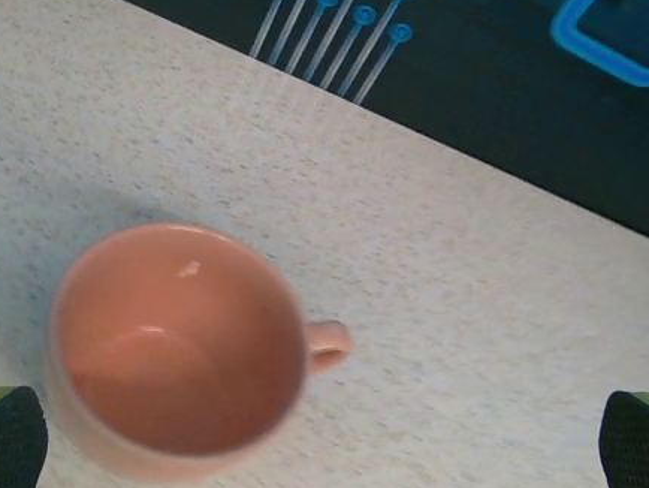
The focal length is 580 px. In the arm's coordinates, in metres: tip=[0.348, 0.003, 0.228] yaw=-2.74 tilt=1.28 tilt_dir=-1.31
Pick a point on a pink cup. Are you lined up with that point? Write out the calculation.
Pink cup: at (180, 349)
Going straight down, the gripper lands: below the picture
Offset right in the picture ≈ 0.011 m
Offset up in the picture ≈ 0.123 m
Picture right, in the arm's axes = (cos(yaw), sin(yaw)) = (cos(-2.74), sin(-2.74)) = (-0.920, -0.391)
Picture up, in the arm's axes = (-sin(yaw), cos(yaw)) = (0.391, -0.920)
Move = offset right × picture right + offset up × picture up = 0.011 × (-0.920, -0.391) + 0.123 × (0.391, -0.920) = (0.038, -0.117) m
Goal = tip + move = (0.348, 0.003) + (0.038, -0.117) = (0.386, -0.114) m
Length of the move = √(0.038² + (-0.117)²) = 0.123 m
Lined up (within 0.02 m)? 0.123 ≥ 0.02, so no
